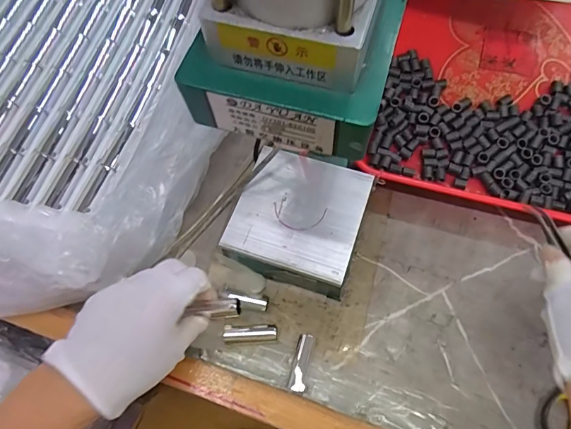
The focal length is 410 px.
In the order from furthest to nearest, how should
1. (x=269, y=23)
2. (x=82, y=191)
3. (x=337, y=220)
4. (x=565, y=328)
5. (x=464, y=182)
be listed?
(x=464, y=182)
(x=337, y=220)
(x=82, y=191)
(x=565, y=328)
(x=269, y=23)

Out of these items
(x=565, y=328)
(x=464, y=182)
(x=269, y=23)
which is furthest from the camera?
(x=464, y=182)

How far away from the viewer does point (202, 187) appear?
18.00 inches

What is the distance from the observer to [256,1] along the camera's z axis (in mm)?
170

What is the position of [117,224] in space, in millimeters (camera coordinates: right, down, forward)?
(-135, 8, 332)

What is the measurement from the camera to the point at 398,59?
19.19 inches

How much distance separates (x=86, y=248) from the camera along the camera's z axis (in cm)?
31.4

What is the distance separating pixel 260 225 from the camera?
0.39 metres

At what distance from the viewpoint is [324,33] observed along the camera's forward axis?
17.1 cm

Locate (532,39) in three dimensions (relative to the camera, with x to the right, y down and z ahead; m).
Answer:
(0.295, -0.209, 0.481)

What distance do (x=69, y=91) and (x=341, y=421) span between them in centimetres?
39.6

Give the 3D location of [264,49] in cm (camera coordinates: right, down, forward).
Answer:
(-0.9, -7.4, 18.3)

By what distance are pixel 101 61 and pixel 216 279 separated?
0.832 feet

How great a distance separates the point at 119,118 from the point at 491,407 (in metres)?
0.43

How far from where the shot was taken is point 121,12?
450mm

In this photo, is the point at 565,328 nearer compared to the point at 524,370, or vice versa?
the point at 565,328

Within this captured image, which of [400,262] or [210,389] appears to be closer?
[210,389]

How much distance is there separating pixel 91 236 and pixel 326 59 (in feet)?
0.76

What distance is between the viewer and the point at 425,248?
42.8 cm

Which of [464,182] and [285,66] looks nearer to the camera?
[285,66]

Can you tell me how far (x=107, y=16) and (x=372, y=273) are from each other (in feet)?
1.30

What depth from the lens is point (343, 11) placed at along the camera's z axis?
16.3 cm

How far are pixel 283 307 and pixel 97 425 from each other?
0.32 meters
